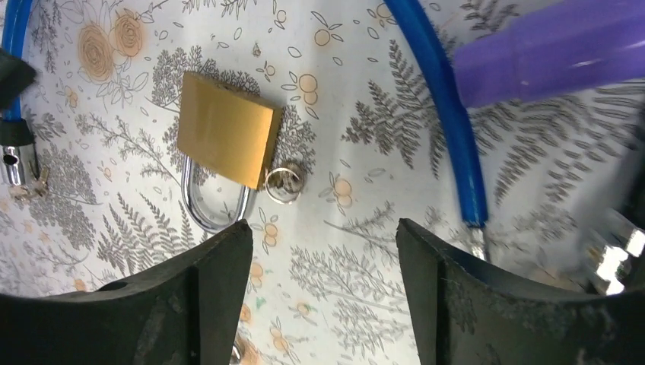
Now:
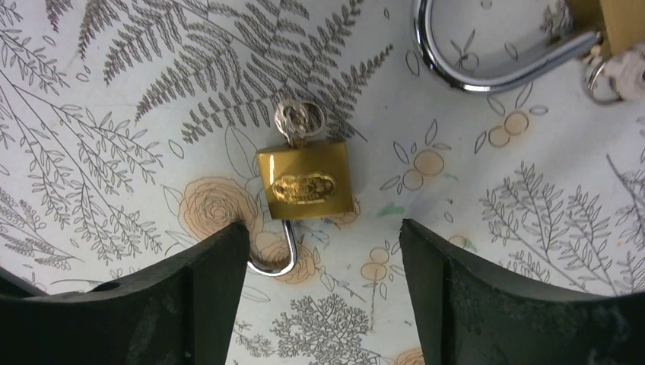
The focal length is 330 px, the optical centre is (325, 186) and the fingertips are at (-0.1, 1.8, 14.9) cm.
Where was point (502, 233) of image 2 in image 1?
[317, 292]
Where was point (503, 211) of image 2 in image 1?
[307, 279]
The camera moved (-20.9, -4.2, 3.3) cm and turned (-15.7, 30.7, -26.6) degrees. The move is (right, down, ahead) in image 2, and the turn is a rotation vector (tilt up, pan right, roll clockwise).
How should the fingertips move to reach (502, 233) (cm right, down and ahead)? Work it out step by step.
Match in image 1: (317, 292)
Lens distortion: small
Corrected for the turn = (317, 292) rotated by (15.7, -30.7, 26.6) degrees = (93, 148)
Parallax in x = 93 - 502 = -409 px
Pixels from centre = 93 - 325 = -232 px
Depth = (focal length × move right - pixels from centre × move ahead) / parallax = (330 × (-20.9) - (-232) × 3.3) / (-409) = (-6897 - (-765.6)) / (-409) = -6131.4 / (-409) = 15.0 cm
Right of the camera = (x - centre x) × depth / focal length = (502 - 325) × 15.0 / 330 = 8.0 cm
Down from the camera = (y - centre y) × depth / focal length = (233 - 186) × 15.0 / 330 = 2.1 cm
Offset = (right, down, depth) - fingertips = (8.0, 2.1, 15.0) - (-0.1, 1.8, 14.9) = (8.1, 0.3, 0.1) cm
Is that point where the fingertips would close? no
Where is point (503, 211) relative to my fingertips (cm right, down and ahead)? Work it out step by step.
Match in image 1: (307, 279)
Lens distortion: small
Corrected for the turn = (307, 279) rotated by (15.7, -30.7, 26.6) degrees = (86, 129)
Parallax in x = 86 - 503 = -417 px
Pixels from centre = 86 - 325 = -239 px
Depth = (focal length × move right - pixels from centre × move ahead) / parallax = (330 × (-20.9) - (-239) × 3.3) / (-417) = (-6897 - (-788.7)) / (-417) = -6108.3 / (-417) = 14.6 cm
Right of the camera = (x - centre x) × depth / focal length = (503 - 325) × 14.6 / 330 = 7.9 cm
Down from the camera = (y - centre y) × depth / focal length = (211 - 186) × 14.6 / 330 = 1.1 cm
Offset = (right, down, depth) - fingertips = (7.9, 1.1, 14.6) - (-0.1, 1.8, 14.9) = (8.0, -0.7, -0.3) cm
Is that point where the fingertips would close? no
